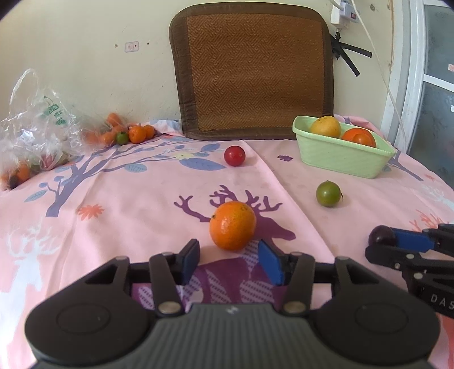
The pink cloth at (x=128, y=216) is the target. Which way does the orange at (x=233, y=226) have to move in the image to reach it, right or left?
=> left
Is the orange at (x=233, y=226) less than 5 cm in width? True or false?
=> true
